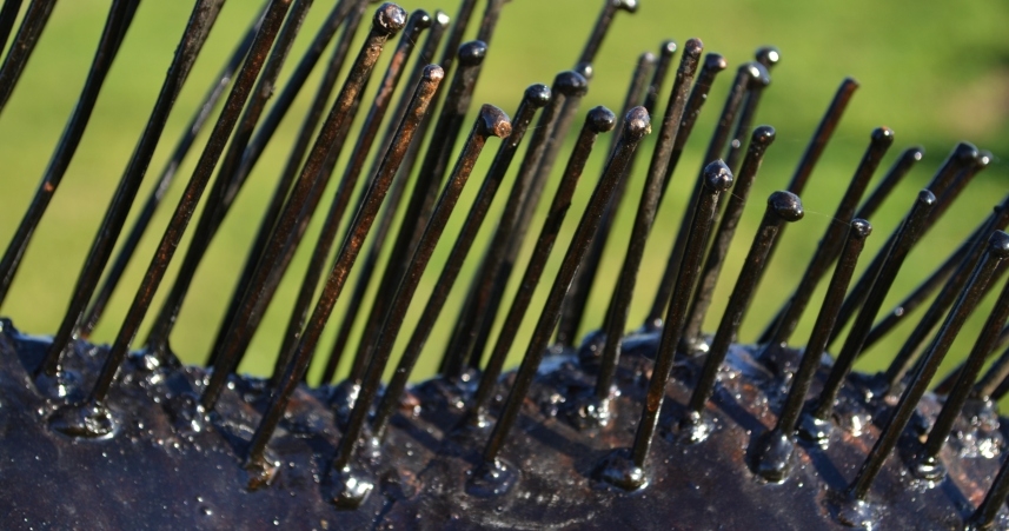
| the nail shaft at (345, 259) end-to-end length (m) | 0.10 |
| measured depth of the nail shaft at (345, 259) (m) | 0.39 |
